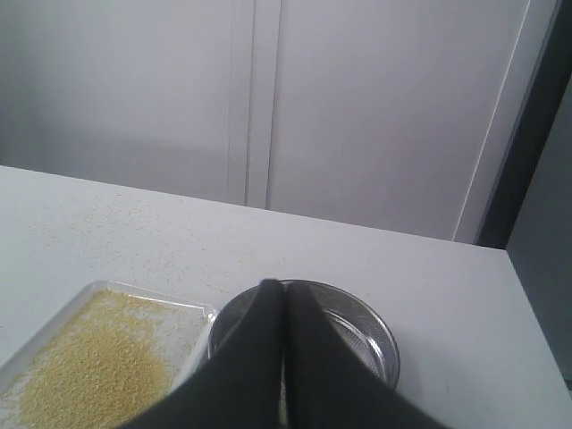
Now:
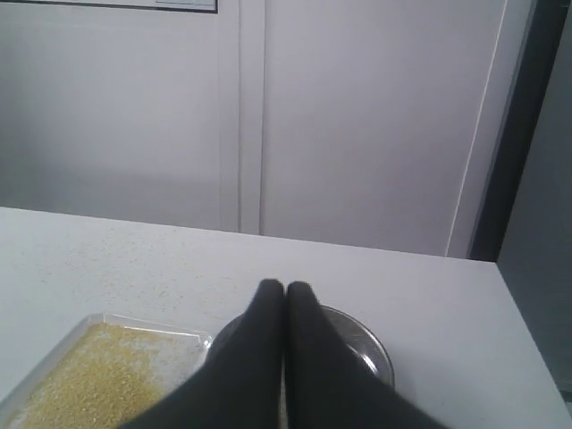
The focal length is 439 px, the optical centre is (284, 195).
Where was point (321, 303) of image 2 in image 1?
[327, 282]
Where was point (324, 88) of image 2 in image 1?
[341, 61]
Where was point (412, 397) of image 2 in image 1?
[416, 382]
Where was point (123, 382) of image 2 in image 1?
[127, 351]
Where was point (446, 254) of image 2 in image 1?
[454, 237]
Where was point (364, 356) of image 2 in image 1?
[369, 338]
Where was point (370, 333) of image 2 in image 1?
[377, 317]
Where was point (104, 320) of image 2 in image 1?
[108, 287]
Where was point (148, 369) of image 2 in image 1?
[152, 339]
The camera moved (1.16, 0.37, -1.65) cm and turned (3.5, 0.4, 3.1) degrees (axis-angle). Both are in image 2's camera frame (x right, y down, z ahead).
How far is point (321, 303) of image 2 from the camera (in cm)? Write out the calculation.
Same point in image 1: (327, 282)
Lens distortion: small
Corrected for the turn = (327, 282) rotated by (-3.5, -0.4, -3.1) degrees = (330, 308)
Shift in x = 330 - 321 = 9 px, too small to triangulate
Estimated depth ≈ 66.2 cm
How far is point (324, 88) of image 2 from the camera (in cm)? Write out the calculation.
Same point in image 1: (341, 61)
Lens distortion: small
Corrected for the turn = (341, 61) rotated by (-3.5, -0.4, -3.1) degrees = (330, 87)
Shift in x = 330 - 324 = 6 px, too small to triangulate
Estimated depth ≈ 105.2 cm
